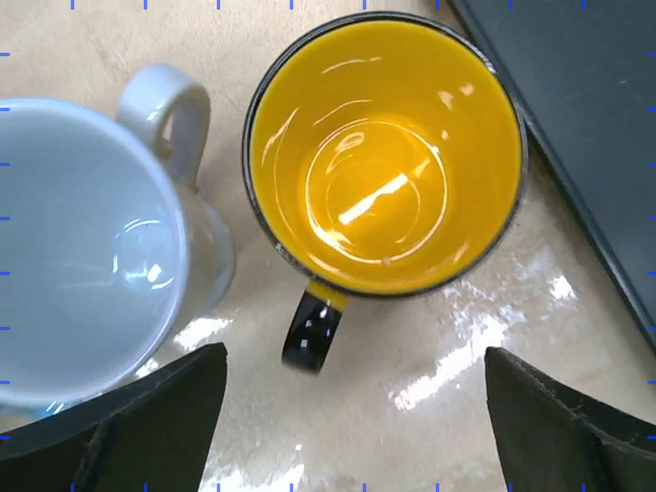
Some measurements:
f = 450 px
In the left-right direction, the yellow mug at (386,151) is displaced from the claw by 0.4 inches right.
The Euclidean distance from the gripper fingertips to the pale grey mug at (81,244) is 4.7 inches.
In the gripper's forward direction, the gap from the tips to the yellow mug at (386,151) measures 2.6 inches.
